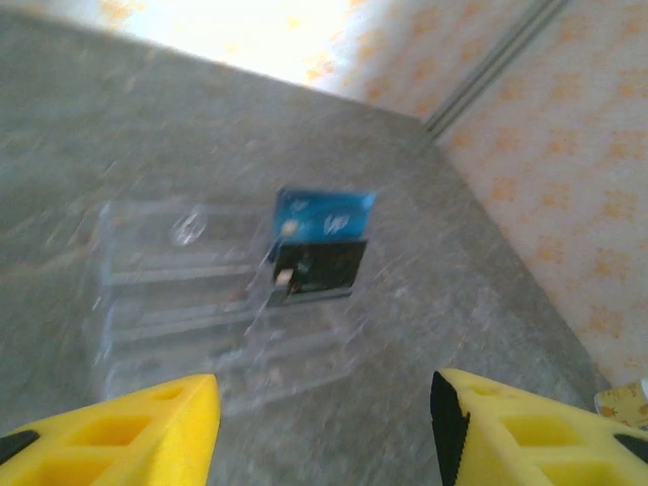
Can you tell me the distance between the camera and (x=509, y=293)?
1.959 feet

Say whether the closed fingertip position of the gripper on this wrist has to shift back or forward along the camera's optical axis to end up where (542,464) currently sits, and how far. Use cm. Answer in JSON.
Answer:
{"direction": "back", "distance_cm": 3.8}

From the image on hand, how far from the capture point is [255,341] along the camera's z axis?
318 mm

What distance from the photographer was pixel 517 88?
735mm

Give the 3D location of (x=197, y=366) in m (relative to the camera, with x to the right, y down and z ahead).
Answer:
(-0.086, 0.086, 0.281)

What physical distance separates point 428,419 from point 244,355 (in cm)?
18.7

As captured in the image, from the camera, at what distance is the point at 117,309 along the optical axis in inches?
10.81

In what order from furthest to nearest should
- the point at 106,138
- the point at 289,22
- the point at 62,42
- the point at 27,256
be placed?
the point at 289,22
the point at 62,42
the point at 106,138
the point at 27,256

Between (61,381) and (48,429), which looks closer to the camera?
(48,429)

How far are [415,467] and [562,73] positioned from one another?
683 mm

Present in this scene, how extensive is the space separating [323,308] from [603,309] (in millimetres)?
533

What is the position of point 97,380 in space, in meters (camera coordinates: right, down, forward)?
(-0.136, 0.084, 0.243)

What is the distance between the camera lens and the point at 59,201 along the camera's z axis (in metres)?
0.30

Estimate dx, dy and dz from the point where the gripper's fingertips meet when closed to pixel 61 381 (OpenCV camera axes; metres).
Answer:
(-0.154, 0.046, 0.139)

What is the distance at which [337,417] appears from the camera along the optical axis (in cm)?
31.7

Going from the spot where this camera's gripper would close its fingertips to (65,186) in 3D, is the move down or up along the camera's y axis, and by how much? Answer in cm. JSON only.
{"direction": "up", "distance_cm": 7.9}

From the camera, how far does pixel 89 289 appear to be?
0.27m

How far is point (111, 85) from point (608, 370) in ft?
2.59

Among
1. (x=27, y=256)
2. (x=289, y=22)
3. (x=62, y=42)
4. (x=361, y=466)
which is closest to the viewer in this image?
(x=27, y=256)

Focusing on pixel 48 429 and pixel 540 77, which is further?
pixel 540 77

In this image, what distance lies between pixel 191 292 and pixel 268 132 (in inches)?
10.40

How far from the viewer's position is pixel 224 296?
32.7 cm

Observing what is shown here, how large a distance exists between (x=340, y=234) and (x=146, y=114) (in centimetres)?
24.8

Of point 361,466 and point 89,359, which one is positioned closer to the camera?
point 89,359

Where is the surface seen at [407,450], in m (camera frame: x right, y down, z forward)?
(0.075, 0.174, 0.335)

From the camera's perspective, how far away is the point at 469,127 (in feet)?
2.67

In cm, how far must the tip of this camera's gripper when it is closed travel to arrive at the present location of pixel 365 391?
27.3
